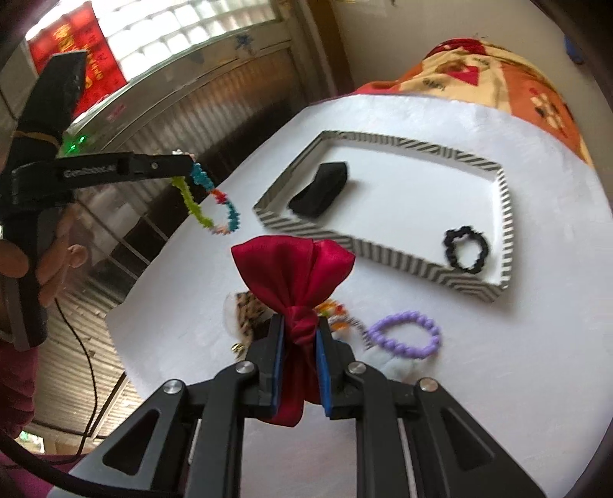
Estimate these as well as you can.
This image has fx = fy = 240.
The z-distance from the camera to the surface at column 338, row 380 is 7.4 centimeters.
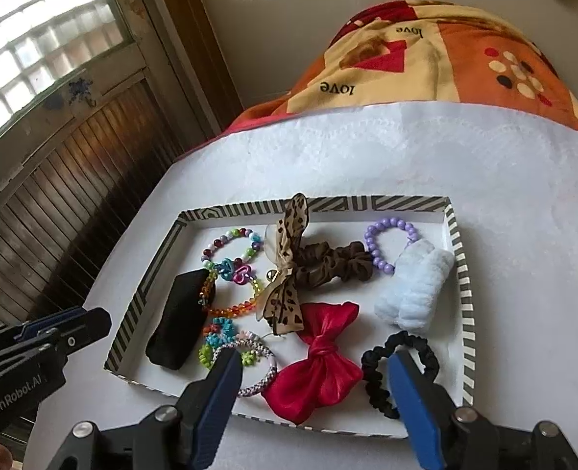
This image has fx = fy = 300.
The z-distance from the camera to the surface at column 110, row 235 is 54.0 centimeters.
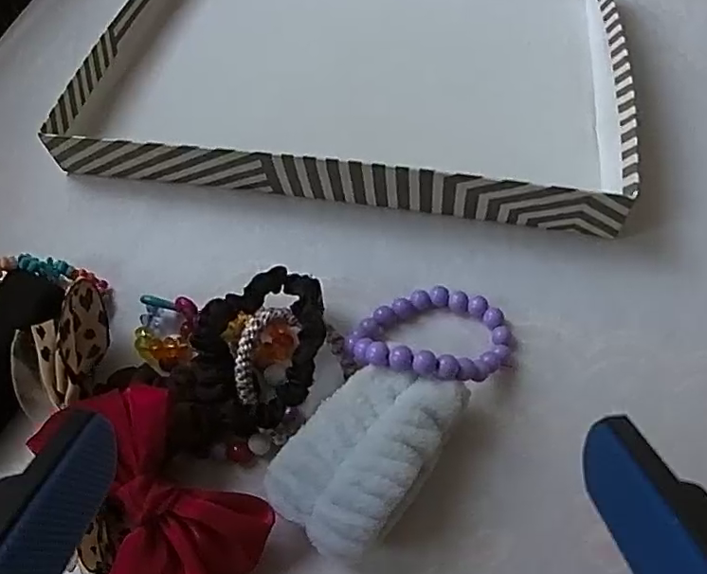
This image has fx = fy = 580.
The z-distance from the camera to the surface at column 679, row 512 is 7.5 centimeters.
